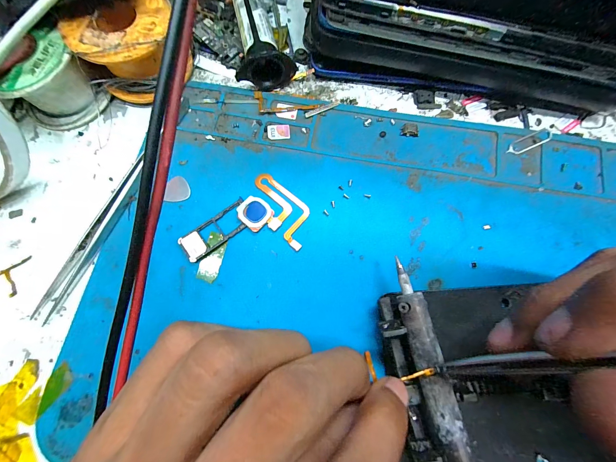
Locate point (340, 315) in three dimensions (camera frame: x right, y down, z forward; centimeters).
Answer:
(1.5, 4.1, 12.8)

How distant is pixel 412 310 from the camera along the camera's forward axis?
4.24 inches

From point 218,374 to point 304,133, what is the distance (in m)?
0.129

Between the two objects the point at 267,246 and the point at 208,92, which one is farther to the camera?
the point at 208,92

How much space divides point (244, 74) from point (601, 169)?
0.659 feet

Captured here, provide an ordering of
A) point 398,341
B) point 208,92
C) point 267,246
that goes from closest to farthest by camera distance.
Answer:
1. point 398,341
2. point 267,246
3. point 208,92

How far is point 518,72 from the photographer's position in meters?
0.137

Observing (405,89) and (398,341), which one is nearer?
(398,341)

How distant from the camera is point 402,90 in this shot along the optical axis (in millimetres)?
158

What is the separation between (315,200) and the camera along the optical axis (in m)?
0.140

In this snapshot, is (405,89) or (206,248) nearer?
(206,248)

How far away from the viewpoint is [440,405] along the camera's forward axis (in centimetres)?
9.7

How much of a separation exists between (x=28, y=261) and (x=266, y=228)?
12.2 cm

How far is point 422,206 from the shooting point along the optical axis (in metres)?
0.140

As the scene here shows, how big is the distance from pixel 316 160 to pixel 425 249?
0.243ft

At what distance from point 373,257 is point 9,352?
0.177 meters

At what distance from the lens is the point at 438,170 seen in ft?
0.471

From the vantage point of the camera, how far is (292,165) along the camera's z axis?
0.146 meters

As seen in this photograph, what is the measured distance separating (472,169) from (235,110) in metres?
0.137

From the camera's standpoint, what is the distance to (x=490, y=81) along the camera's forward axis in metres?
0.146

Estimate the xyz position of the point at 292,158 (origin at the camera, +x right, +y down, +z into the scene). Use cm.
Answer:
(-0.9, -4.0, 14.7)

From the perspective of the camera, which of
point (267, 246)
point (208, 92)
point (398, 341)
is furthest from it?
point (208, 92)

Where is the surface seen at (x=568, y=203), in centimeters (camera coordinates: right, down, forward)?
(13.7, -1.5, 13.9)
